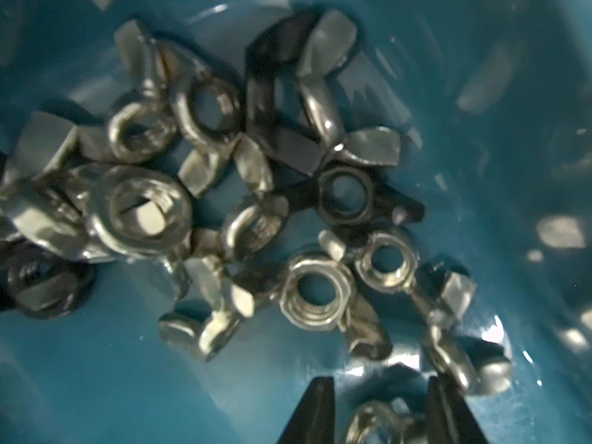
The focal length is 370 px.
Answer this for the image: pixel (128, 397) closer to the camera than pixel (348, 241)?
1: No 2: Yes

1

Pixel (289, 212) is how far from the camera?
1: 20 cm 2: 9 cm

2

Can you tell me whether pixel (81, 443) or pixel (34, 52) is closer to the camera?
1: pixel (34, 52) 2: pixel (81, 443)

1

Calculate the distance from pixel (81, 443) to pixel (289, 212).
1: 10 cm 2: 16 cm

1

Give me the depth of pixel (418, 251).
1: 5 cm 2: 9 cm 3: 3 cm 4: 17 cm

2

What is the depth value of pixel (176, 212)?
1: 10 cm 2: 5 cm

1

